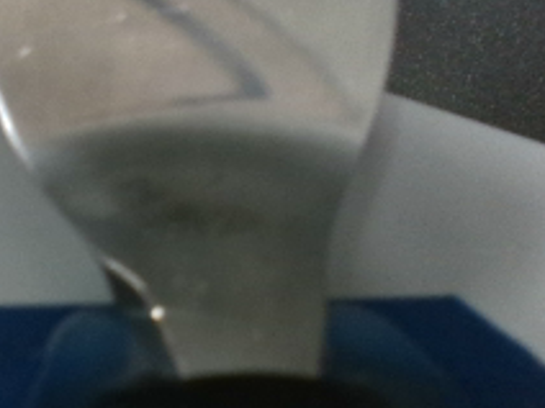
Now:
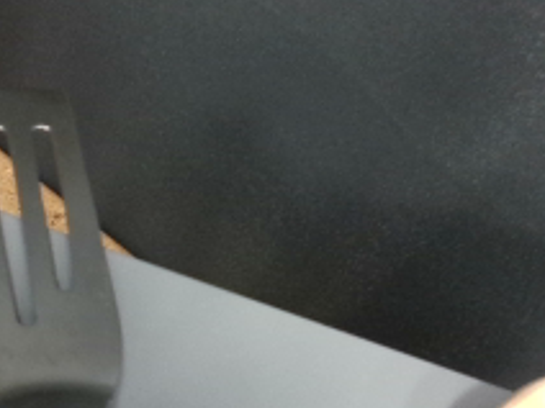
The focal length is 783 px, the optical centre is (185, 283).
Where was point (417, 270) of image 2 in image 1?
out of view
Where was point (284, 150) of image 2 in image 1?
out of view
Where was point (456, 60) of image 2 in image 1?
out of view
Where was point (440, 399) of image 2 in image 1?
out of view
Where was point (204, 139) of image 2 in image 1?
out of view
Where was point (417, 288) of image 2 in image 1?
out of view
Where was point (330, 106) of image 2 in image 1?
out of view
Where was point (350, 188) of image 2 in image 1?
out of view
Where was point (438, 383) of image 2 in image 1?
out of view
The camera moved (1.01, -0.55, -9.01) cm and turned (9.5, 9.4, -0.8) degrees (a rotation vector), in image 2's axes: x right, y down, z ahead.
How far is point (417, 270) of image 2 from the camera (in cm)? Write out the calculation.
Same point in image 1: out of view, so can't triangulate
Depth by eye: about 37.9 cm
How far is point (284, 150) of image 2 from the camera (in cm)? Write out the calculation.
Same point in image 1: out of view, so can't triangulate
Depth by eye: about 37.3 cm
